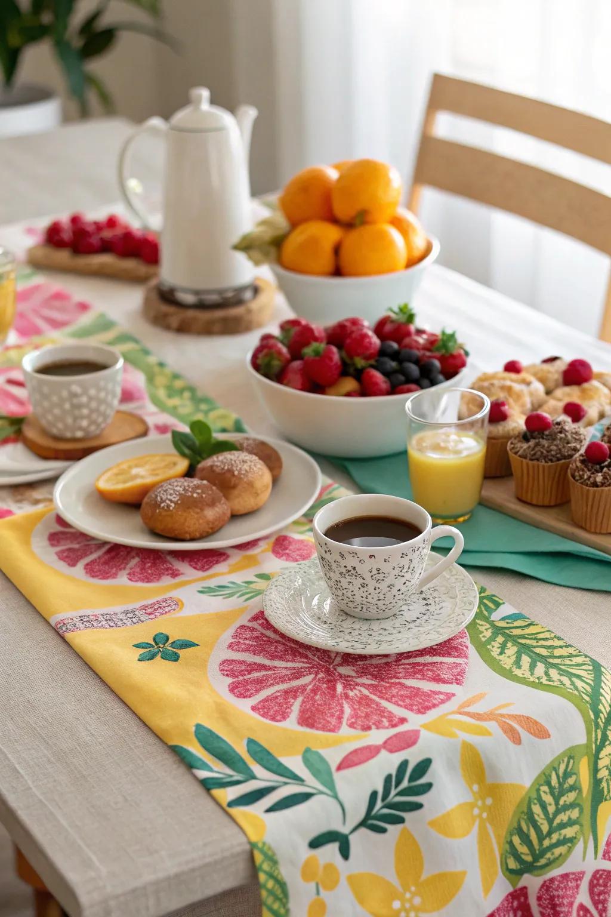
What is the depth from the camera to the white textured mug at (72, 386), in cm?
111.2
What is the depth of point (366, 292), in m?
1.358
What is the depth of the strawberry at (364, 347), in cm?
110.4
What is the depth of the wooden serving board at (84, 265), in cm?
164.9
